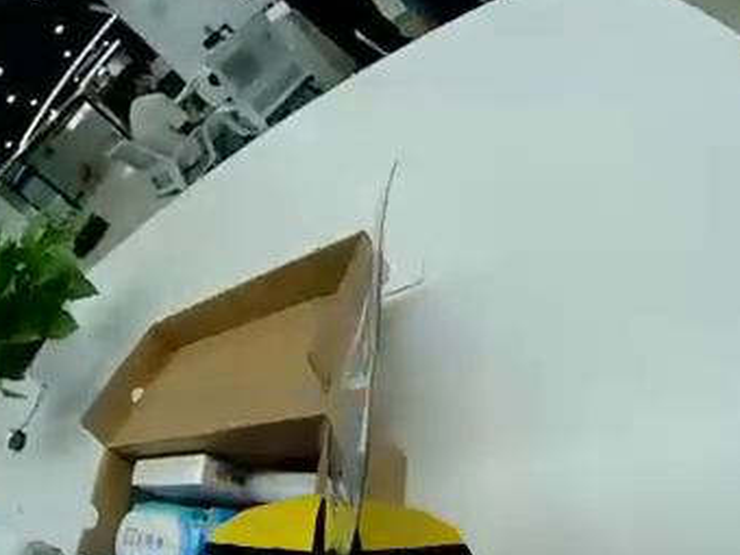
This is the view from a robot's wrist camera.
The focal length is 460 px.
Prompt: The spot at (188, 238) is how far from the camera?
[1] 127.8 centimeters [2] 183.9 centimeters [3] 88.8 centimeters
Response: [3]

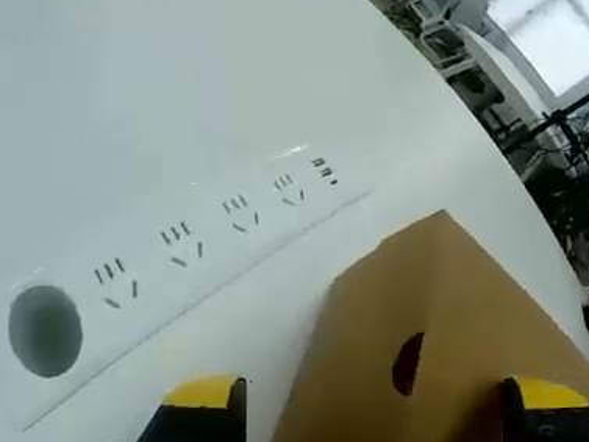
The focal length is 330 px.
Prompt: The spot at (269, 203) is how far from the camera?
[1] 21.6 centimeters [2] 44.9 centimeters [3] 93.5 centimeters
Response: [1]

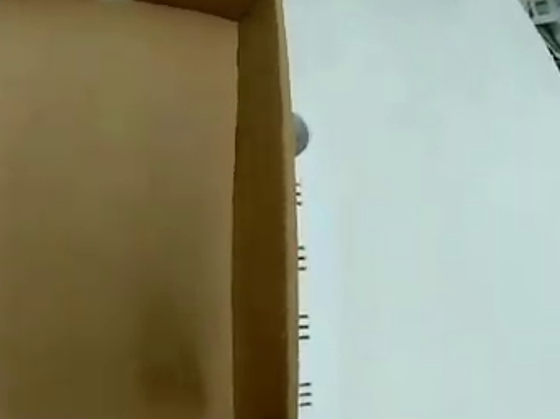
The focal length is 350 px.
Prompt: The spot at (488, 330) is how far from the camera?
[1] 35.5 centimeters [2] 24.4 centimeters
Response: [2]

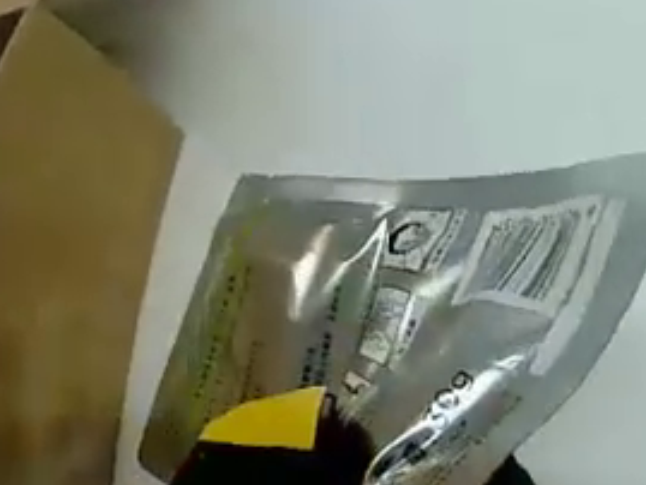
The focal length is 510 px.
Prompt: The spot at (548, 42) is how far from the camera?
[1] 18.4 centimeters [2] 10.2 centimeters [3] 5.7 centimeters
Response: [1]

